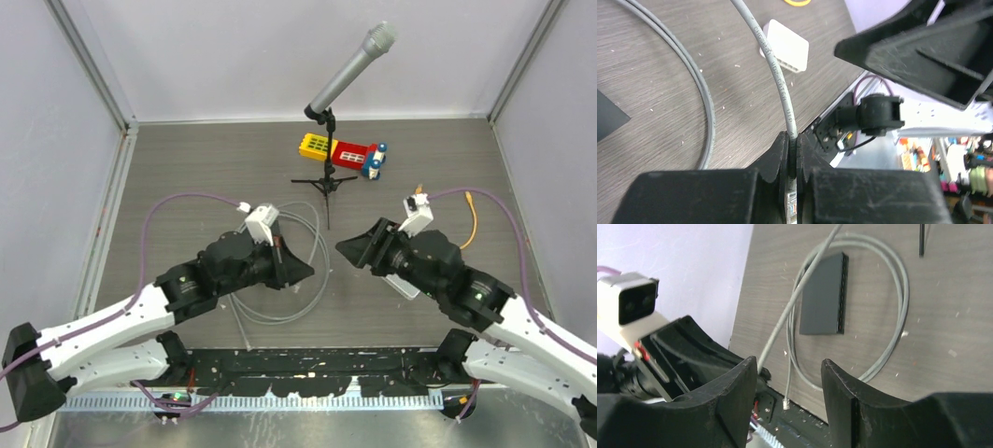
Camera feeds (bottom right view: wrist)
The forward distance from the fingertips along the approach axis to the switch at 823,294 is 24.3 cm.
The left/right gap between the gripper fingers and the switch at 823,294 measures 6.6 cm to the right.
